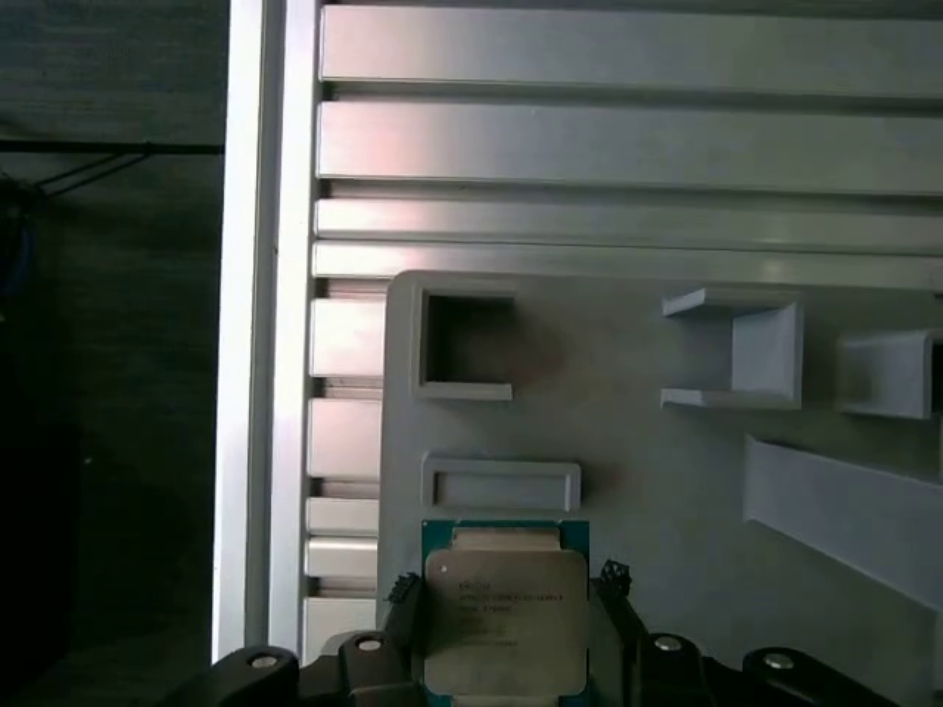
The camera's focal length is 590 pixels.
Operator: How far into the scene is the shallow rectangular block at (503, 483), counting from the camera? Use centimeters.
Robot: 21 cm
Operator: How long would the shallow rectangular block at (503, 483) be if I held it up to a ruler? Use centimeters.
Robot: 6 cm
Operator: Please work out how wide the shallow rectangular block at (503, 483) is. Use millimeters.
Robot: 18 mm
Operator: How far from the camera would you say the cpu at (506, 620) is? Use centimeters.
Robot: 15 cm
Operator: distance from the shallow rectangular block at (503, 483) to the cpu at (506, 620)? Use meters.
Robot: 0.07 m
